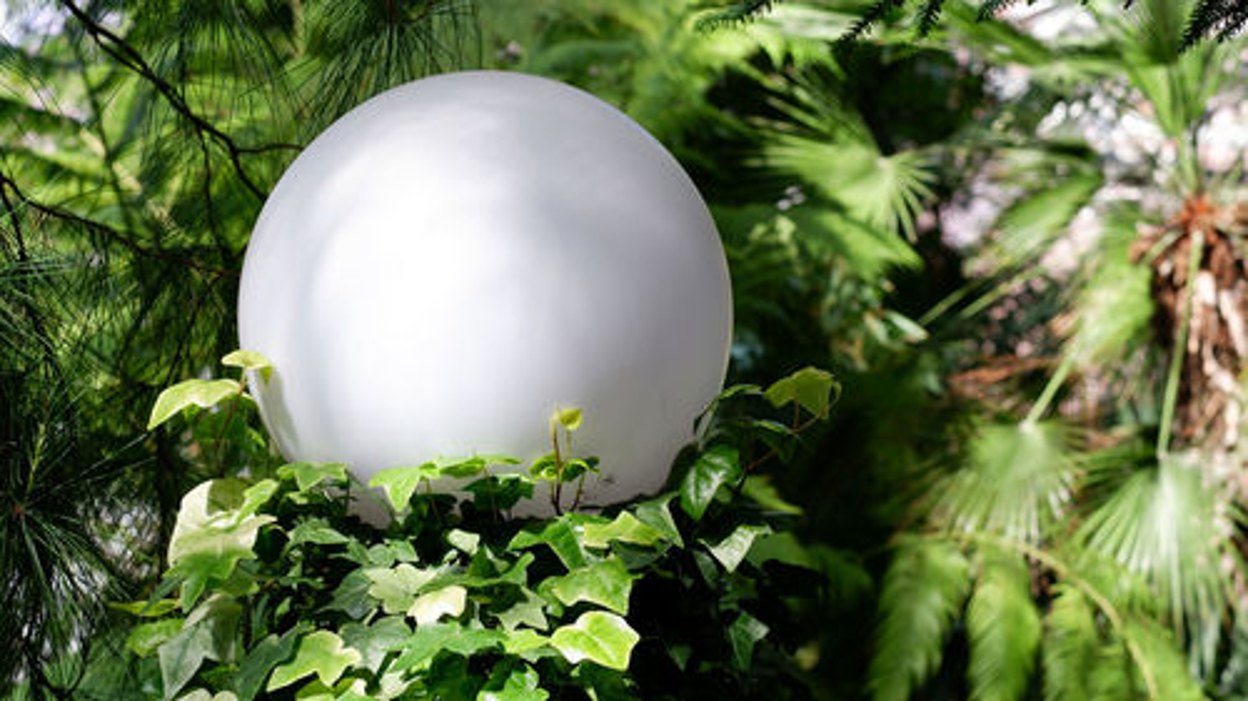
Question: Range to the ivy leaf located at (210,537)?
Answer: Around 105 centimetres.

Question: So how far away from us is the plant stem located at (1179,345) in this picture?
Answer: About 200 centimetres.

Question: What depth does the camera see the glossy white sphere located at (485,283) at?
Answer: 104 centimetres.

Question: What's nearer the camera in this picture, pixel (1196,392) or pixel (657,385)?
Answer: The closer one is pixel (657,385).

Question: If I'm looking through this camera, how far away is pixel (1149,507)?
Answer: Roughly 192 centimetres.

